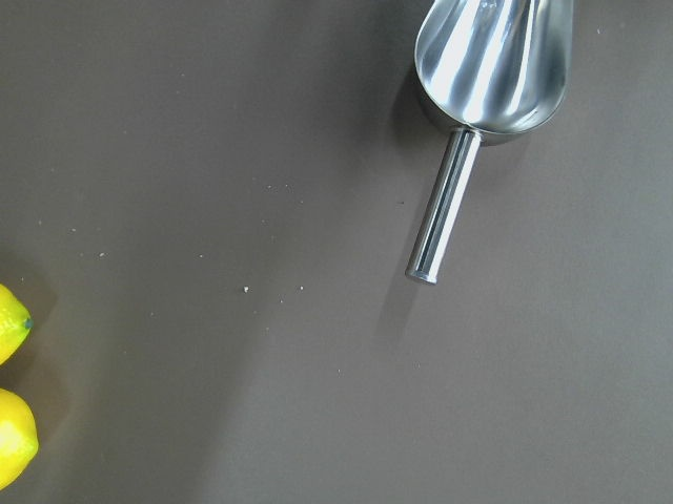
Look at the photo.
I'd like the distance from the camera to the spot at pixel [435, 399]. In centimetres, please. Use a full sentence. Measured from the camera, the spot at pixel [435, 399] is 33.0 centimetres away.
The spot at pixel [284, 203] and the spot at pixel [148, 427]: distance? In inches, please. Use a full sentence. The spot at pixel [284, 203] and the spot at pixel [148, 427] sit about 6.9 inches from each other.
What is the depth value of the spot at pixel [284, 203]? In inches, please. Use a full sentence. Looking through the camera, the spot at pixel [284, 203] is about 12.9 inches away.
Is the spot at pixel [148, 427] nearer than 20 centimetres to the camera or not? No
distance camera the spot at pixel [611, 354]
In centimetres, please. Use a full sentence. From where the picture was taken, the spot at pixel [611, 354] is about 33.5 centimetres away.
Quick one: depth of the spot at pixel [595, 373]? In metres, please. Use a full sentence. Relative to the camera, the spot at pixel [595, 373] sits at a depth of 0.335 metres.
